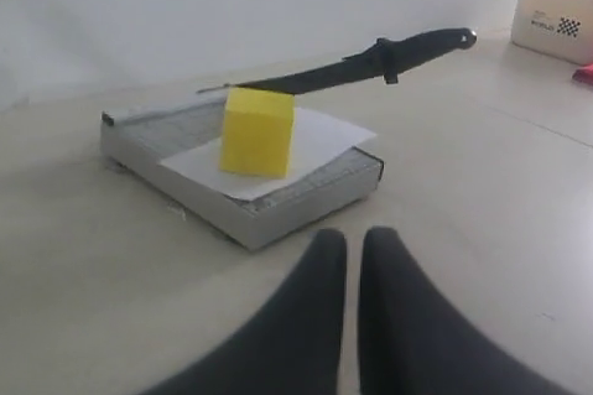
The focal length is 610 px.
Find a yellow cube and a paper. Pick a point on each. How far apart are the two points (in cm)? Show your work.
Yellow cube: at (258, 117), depth ≈ 54.3 cm
Paper: at (323, 138), depth ≈ 66.0 cm
Offset in the image plane ≈ 5.5 cm
Depth offset = 66.0 - 54.3 = 11.7 cm
Distance = √(offset in the image plane² + depth offset²) = √(5.5² + 11.7²) = 12.9 cm
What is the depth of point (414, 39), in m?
0.604
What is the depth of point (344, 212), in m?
0.598
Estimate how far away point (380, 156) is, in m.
0.733
